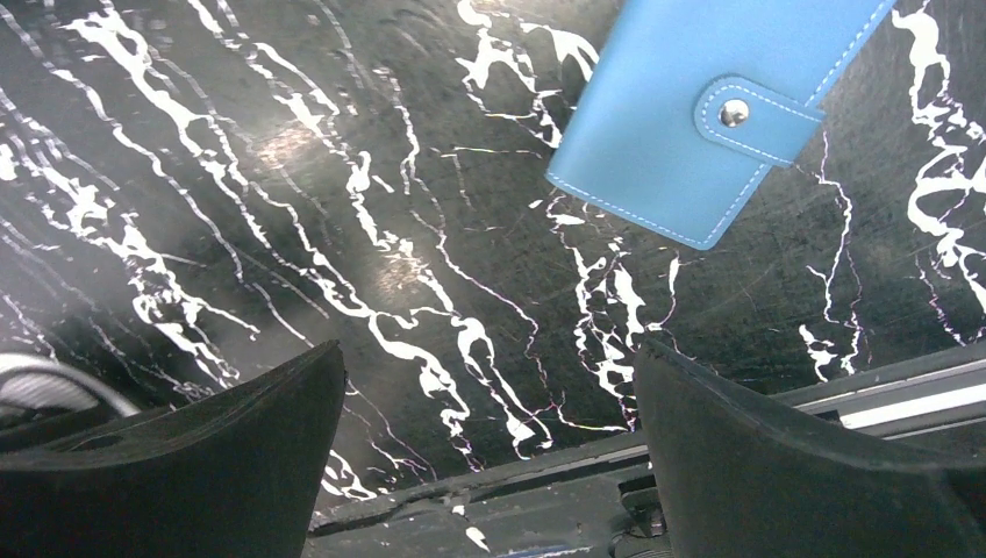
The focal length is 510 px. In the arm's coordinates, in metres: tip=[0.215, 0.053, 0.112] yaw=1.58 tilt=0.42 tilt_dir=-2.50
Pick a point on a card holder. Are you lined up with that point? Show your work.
Card holder: pixel (716, 70)
Spot straight below the gripper: (542, 214)
Offset right in the picture ≈ 0.060 m
Offset up in the picture ≈ 0.067 m
Picture right, in the arm's axes = (cos(yaw), sin(yaw)) = (cos(1.58), sin(1.58)) = (-0.009, 1.000)
Picture up, in the arm's axes = (-sin(yaw), cos(yaw)) = (-1.000, -0.009)
Move = offset right * picture right + offset up * picture up = 0.060 * (-0.009, 1.000) + 0.067 * (-1.000, -0.009) = (-0.068, 0.059) m
New position = tip + move = (0.215, 0.053) + (-0.068, 0.059) = (0.147, 0.112) m
Distance to move = sqrt((-0.068)^2 + 0.059^2) = 0.090 m
Lined up (within 0.02 m)? 0.090 >= 0.02, so no
